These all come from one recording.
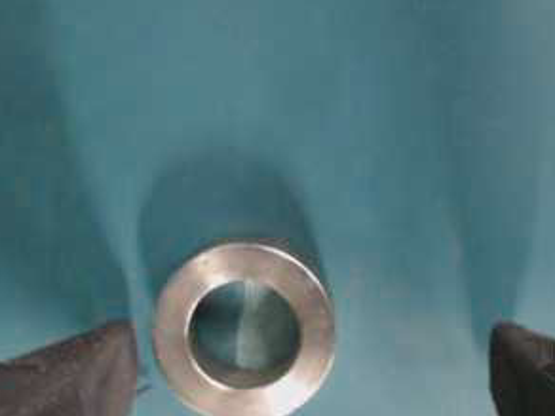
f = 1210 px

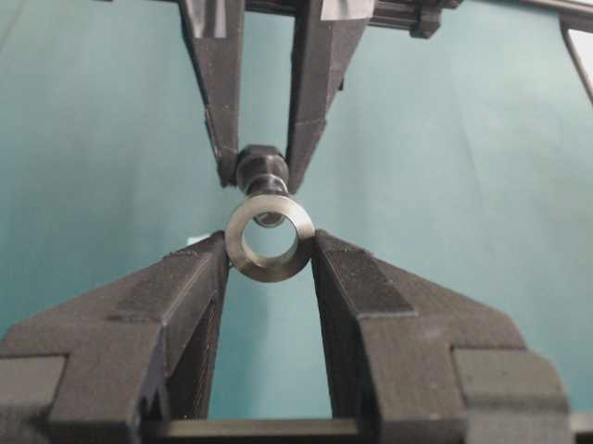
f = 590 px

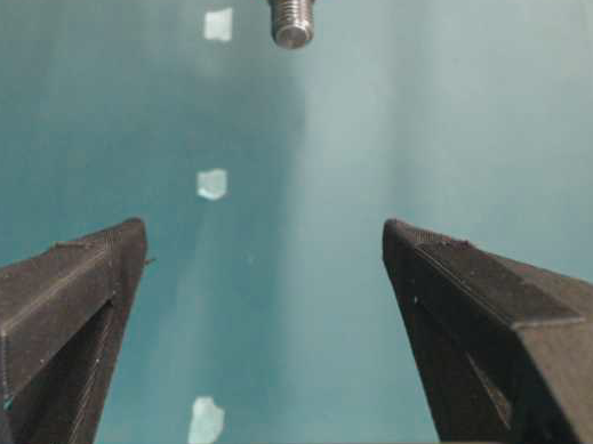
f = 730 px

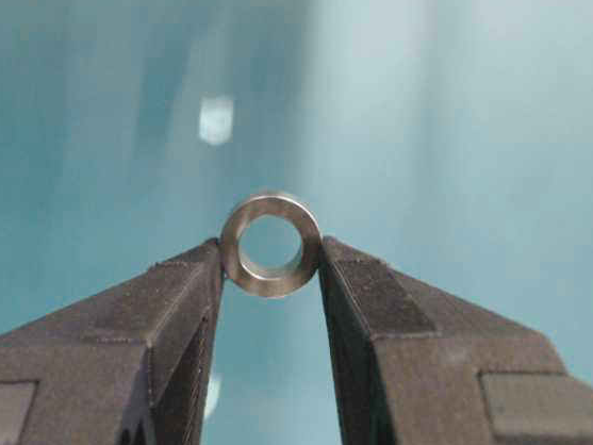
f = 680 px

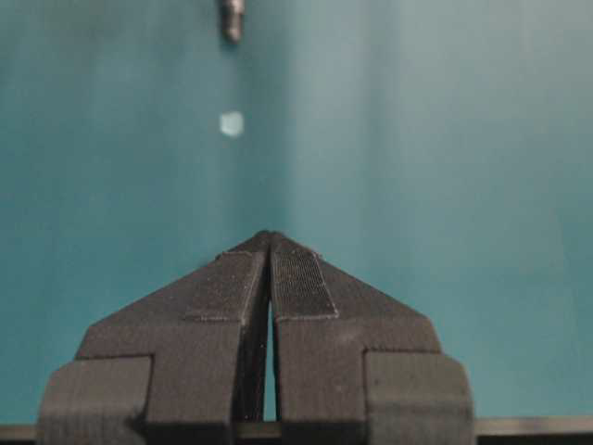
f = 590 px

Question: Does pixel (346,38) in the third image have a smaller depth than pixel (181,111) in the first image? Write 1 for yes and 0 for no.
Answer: 0

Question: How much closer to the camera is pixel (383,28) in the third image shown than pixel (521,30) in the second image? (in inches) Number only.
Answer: 7

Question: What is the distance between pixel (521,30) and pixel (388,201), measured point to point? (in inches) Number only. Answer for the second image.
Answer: 11

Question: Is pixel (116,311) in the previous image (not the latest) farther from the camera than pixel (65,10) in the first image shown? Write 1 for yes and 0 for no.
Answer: 0

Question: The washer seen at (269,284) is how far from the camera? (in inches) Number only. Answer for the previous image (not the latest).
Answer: 6

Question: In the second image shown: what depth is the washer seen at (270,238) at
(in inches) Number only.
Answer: 13

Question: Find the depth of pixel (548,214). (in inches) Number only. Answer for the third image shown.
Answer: 12

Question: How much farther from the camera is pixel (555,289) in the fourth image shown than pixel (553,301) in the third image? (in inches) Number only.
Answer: 6

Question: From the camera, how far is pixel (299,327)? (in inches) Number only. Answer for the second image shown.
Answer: 11

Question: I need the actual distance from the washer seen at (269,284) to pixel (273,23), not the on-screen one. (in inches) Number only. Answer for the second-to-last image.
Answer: 6

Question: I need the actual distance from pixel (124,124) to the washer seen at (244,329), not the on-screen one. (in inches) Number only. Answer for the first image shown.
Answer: 1

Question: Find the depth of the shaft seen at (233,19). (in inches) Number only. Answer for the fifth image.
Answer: 14

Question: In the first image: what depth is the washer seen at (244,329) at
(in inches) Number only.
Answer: 6

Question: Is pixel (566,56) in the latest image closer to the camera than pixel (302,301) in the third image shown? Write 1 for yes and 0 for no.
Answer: 0

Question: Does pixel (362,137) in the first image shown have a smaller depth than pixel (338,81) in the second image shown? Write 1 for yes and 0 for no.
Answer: 1

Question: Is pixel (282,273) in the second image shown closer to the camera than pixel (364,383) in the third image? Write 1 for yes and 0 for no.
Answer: 1

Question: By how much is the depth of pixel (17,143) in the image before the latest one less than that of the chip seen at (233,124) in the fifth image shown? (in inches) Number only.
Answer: 3

